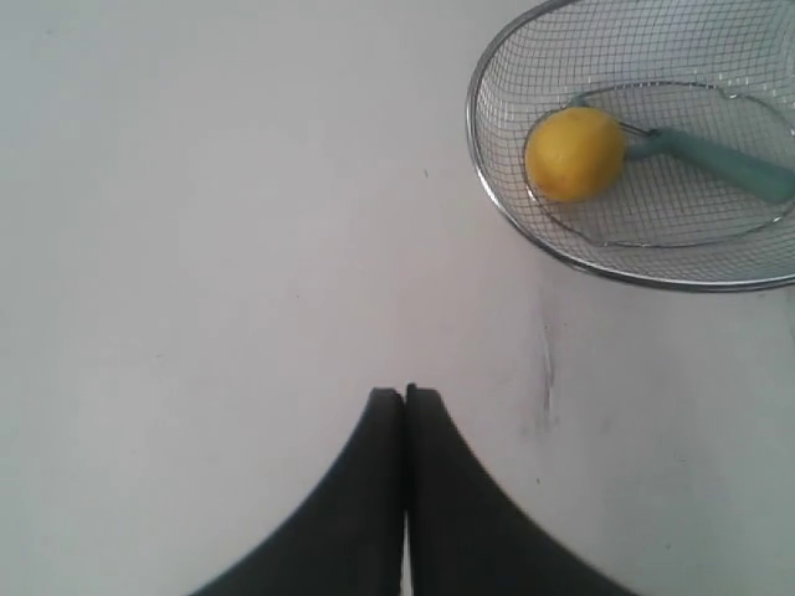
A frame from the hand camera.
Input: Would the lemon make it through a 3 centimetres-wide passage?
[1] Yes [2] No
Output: 2
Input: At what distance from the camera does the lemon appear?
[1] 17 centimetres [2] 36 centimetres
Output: 2
